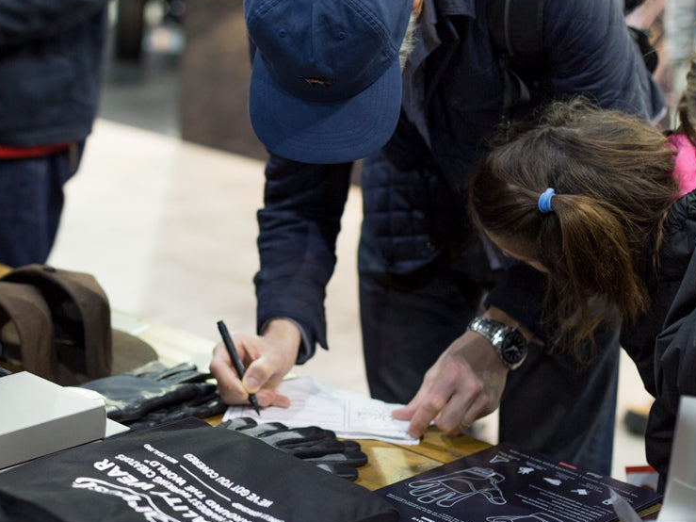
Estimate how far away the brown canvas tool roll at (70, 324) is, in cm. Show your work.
Endpoints: (38, 265), (102, 377)
Physical span: about 20.0 cm
Span in pixels = sqrt((102 - 38)^2 + (377 - 265)^2) = 129 px
Focal length: about 1170 px
Depth = focal length * physical span / span in pixels = 1170 * 20.0 / 129 = 181.4 cm
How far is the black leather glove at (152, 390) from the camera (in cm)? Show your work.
Endpoints: (81, 386), (224, 409)
Physical span: about 20.4 cm
Span in pixels = sqrt((224 - 81)^2 + (409 - 386)^2) = 145 px
Depth = focal length * physical span / span in pixels = 1170 * 20.4 / 145 = 164.6 cm
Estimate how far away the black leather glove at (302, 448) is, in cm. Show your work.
Endpoints: (224, 421), (357, 477)
Physical span: about 18.8 cm
Span in pixels = sqrt((357 - 224)^2 + (477 - 421)^2) = 144 px
Depth = focal length * physical span / span in pixels = 1170 * 18.8 / 144 = 152.8 cm
